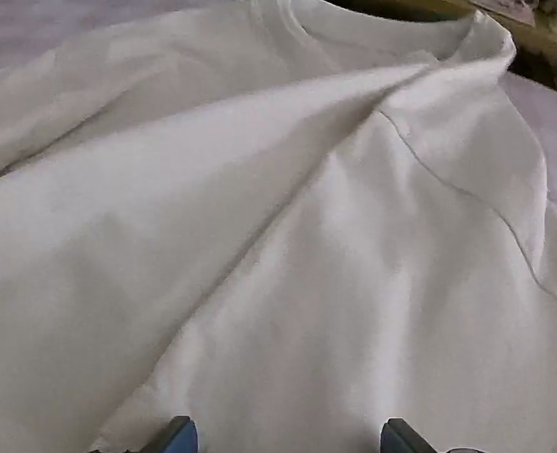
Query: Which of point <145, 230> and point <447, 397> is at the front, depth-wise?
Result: Point <447, 397>.
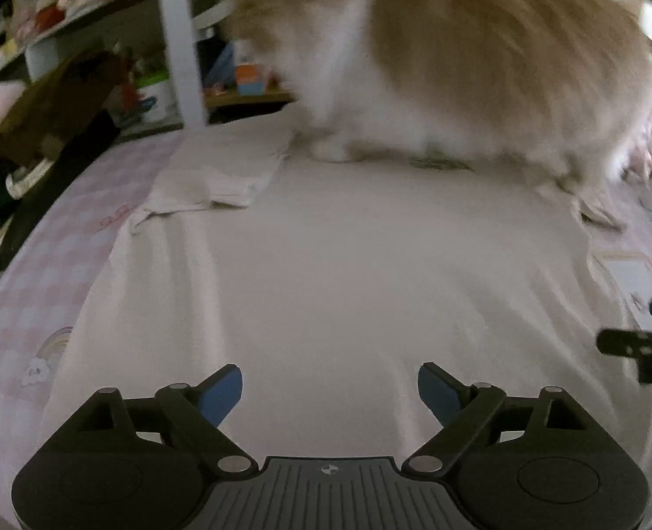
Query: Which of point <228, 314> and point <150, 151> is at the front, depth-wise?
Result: Point <228, 314>.
